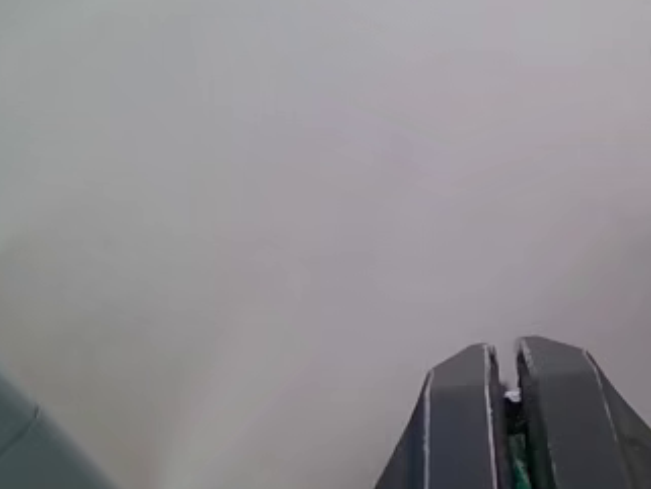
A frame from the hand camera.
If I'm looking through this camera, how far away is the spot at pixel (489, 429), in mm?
74 mm
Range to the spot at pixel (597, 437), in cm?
6.9 cm
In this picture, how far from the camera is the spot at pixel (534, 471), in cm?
7.0 cm
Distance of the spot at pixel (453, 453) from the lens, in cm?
7.2 cm
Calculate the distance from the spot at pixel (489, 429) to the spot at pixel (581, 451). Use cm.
0.9 cm
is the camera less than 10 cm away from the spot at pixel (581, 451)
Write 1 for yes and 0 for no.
1
